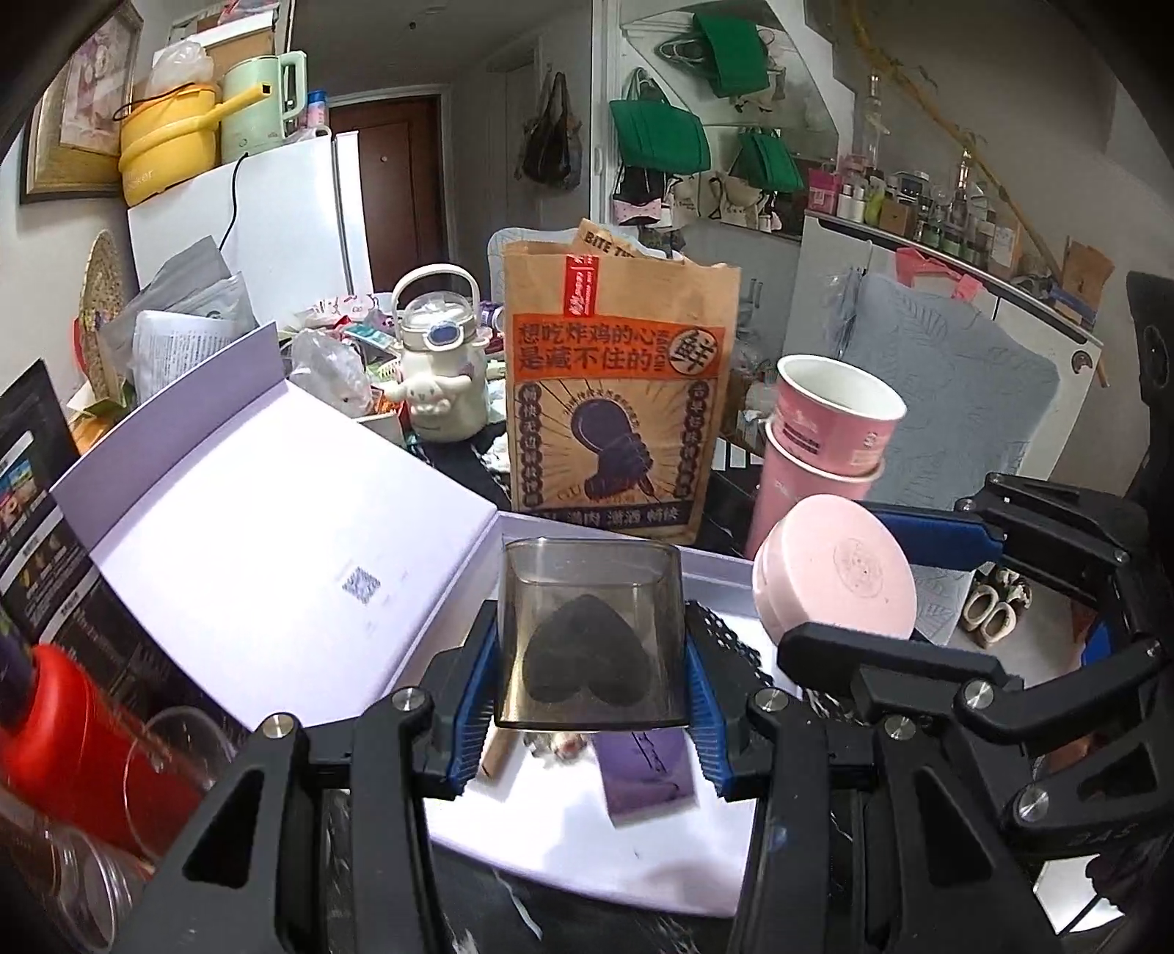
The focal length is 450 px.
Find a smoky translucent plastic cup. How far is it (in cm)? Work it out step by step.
Pixel: (588, 614)
Opposite edges: (498, 633), (684, 636)
Apparent span = √((684 - 498)² + (636 - 633)²) = 186 px
Physical span ≈ 4.1 cm
Depth = focal length × physical span / apparent span = 450 × 4.1 / 186 = 9.9 cm
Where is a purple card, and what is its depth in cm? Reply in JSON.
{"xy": [646, 770], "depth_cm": 20.9}
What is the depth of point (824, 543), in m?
0.103
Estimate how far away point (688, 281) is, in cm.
24.1
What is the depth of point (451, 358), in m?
0.424
